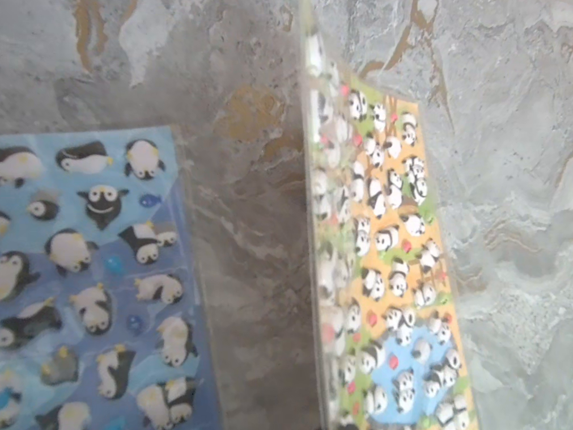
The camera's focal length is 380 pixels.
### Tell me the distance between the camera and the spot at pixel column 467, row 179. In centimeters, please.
15.9

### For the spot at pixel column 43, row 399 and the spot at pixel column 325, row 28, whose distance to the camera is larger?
spot at pixel column 325, row 28

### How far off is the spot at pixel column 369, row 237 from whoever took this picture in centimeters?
13.2

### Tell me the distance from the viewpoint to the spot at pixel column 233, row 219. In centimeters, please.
12.3

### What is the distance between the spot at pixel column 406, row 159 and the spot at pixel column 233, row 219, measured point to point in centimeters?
7.2

